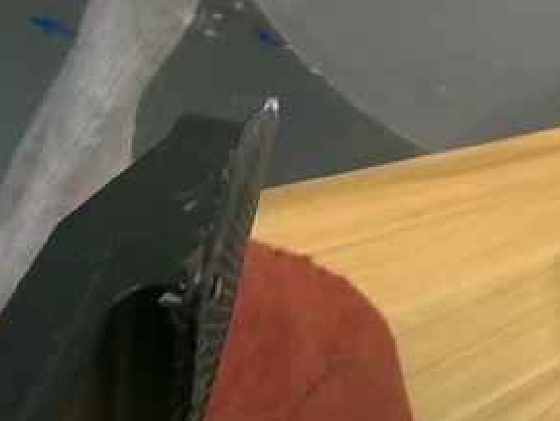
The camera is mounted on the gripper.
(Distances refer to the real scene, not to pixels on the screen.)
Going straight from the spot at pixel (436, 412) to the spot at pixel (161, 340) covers 19.6 centimeters.
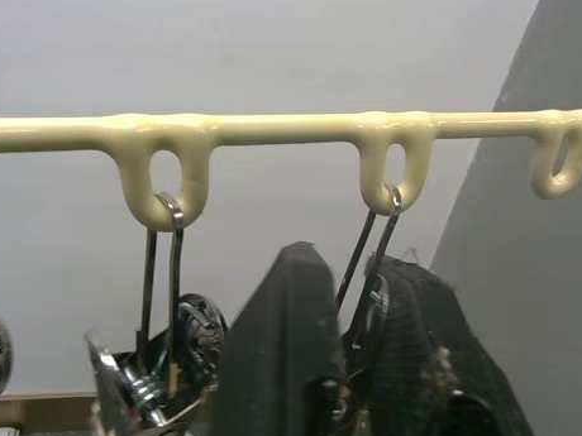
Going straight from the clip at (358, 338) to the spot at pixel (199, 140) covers 5.1 centimeters.
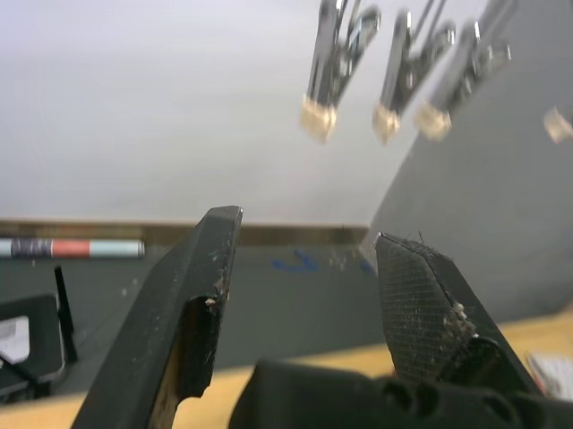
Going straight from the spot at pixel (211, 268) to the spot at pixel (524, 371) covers 5.9 centimeters.
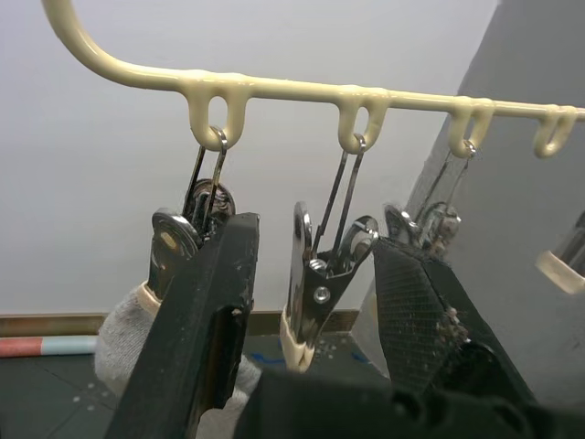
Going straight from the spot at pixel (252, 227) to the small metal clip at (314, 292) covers 3.7 centimeters.
